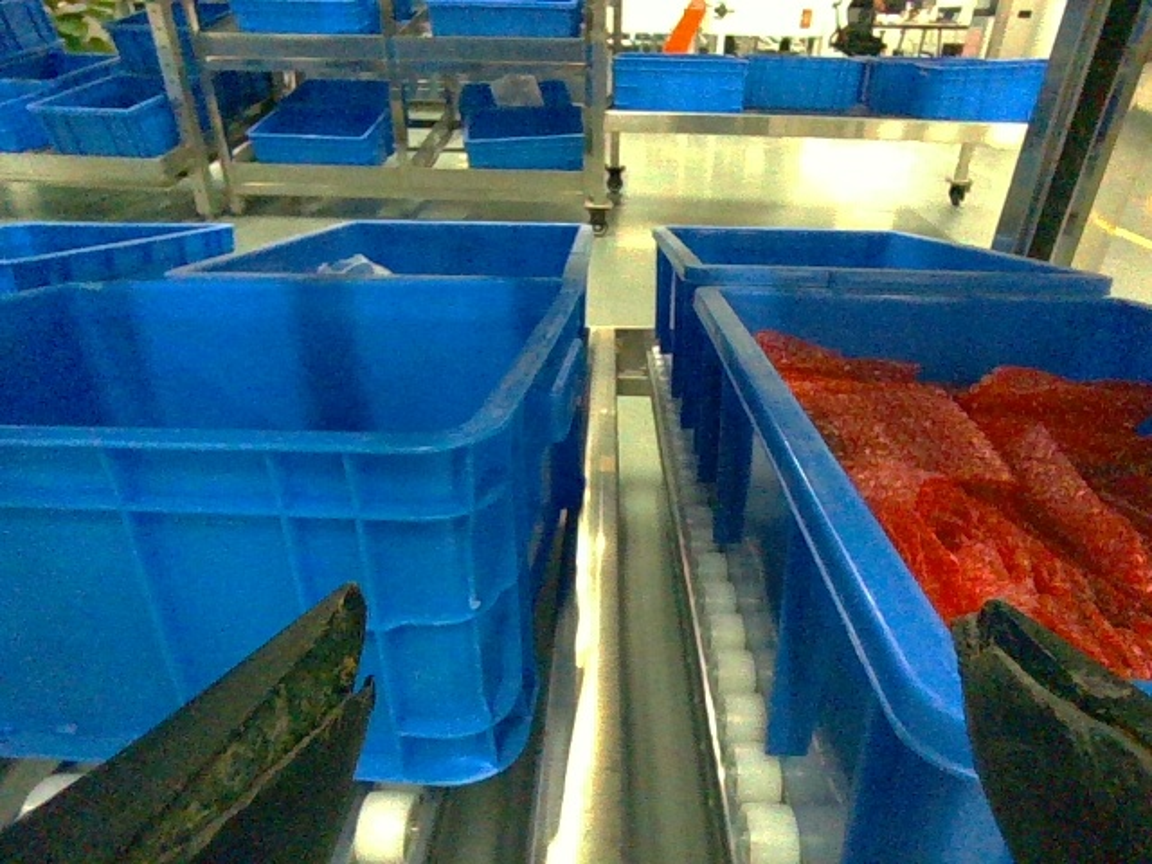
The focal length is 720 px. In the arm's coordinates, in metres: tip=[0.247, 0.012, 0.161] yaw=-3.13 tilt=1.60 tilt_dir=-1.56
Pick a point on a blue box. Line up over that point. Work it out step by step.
Blue box: pixel (866, 665)
Going straight down, the gripper lands: below the picture
Error right in the picture ≈ 0.061 m
Error up in the picture ≈ 0.054 m
Picture right, in the arm's axes = (cos(yaw), sin(yaw)) = (cos(-3.13), sin(-3.13)) = (-1.000, -0.012)
Picture up, in the arm's axes = (-sin(yaw), cos(yaw)) = (0.012, -1.000)
Move = error right × picture right + error up × picture up = 0.061 × (-1.000, -0.012) + 0.054 × (0.012, -1.000) = (-0.060, -0.055) m
Target = tip + move = (0.247, 0.012) + (-0.060, -0.055) = (0.187, -0.043) m
Length of the move = √((-0.060)² + (-0.055)²) = 0.081 m
Lined up before moving (within 0.02 m)? 0.081 ≥ 0.02, so no
